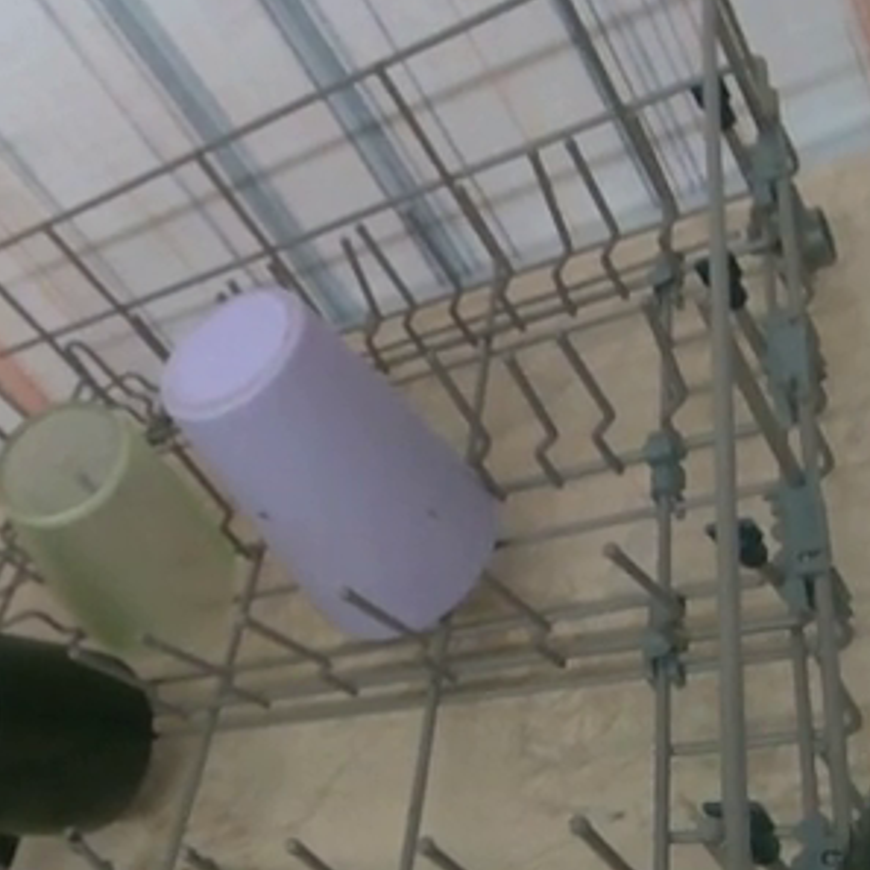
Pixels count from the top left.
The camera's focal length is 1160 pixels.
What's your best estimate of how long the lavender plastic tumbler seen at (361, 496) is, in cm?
14.4 cm
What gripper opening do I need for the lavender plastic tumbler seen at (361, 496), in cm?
7.0 cm
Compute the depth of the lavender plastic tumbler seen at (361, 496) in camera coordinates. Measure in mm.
410 mm
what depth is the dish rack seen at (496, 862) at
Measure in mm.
409 mm
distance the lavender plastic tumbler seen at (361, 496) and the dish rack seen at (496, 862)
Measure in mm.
139 mm
